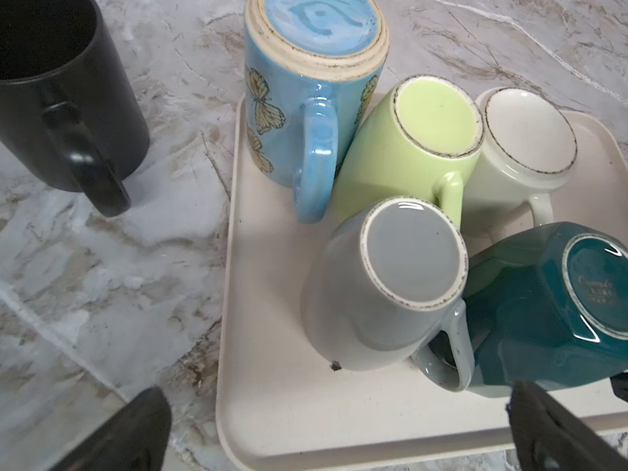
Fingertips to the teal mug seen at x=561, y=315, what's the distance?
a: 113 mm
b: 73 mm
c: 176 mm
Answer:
a
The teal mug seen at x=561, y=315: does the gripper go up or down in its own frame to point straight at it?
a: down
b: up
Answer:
a
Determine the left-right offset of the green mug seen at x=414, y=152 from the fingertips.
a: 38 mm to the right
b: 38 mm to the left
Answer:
a
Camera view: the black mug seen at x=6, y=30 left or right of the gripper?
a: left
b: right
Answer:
a
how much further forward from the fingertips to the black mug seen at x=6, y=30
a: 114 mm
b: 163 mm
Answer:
b
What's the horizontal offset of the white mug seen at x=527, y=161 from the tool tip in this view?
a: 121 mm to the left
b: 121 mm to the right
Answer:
b
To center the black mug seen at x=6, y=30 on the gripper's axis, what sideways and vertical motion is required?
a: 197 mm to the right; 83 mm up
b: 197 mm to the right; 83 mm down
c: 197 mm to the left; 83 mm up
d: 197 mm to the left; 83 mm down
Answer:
c
